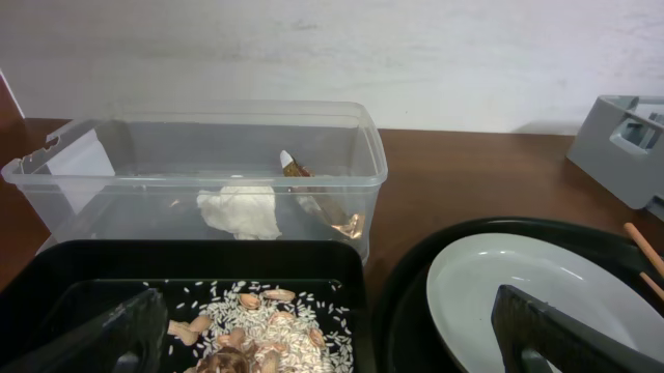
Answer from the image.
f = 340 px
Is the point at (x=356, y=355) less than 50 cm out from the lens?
yep

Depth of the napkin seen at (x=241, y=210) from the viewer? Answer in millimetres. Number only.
290

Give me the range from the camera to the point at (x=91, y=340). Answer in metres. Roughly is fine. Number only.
0.07

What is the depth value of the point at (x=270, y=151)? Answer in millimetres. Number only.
462

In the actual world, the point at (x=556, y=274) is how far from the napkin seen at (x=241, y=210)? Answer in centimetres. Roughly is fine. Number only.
30

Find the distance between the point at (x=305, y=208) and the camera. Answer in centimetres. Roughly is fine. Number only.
29

